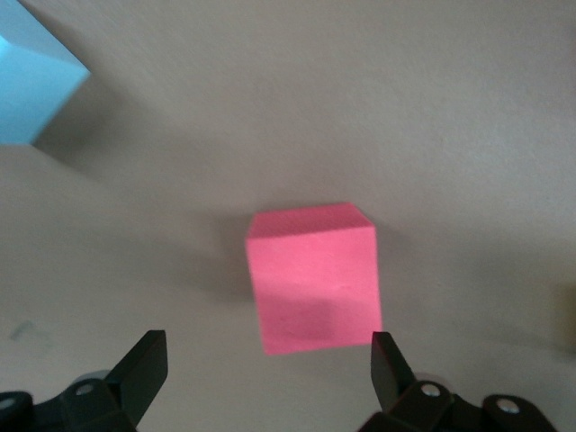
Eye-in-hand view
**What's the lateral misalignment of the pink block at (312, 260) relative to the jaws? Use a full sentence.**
To be in line with the pink block at (312, 260), the fingertips should slide 2.0 cm right.

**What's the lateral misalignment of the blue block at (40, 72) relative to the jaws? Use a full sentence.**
To be in line with the blue block at (40, 72), the fingertips should slide 10.8 cm left.

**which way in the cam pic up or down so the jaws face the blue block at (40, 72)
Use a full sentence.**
In the camera picture, the jaws need to travel toward the blue block at (40, 72) by going up.

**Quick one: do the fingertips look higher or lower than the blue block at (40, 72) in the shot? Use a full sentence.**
In the shot, the fingertips appear lower than the blue block at (40, 72).

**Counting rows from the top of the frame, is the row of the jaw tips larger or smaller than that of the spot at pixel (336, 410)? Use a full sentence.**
The row number is smaller for the jaw tips.

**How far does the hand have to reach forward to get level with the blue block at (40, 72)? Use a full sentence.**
The approach depth from the fingertips to the blue block at (40, 72) is about 1.1 cm.

